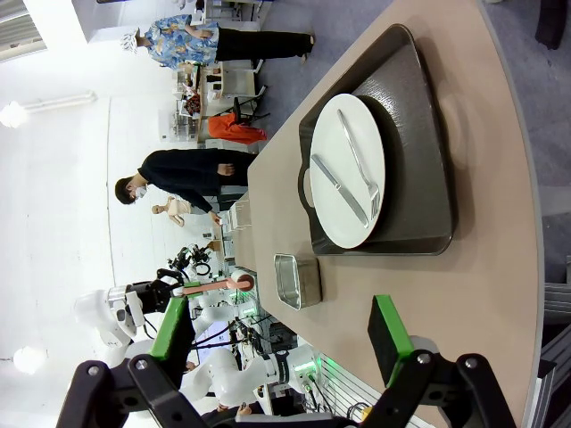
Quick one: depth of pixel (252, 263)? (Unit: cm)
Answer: 231.5 cm.
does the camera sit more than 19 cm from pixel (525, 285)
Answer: Yes.
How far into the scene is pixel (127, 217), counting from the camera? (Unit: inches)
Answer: 160.2 in.
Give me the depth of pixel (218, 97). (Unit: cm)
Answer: 386.8 cm.
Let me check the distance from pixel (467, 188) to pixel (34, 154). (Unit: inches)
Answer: 199.0 in.
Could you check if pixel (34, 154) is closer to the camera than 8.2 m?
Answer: Yes.
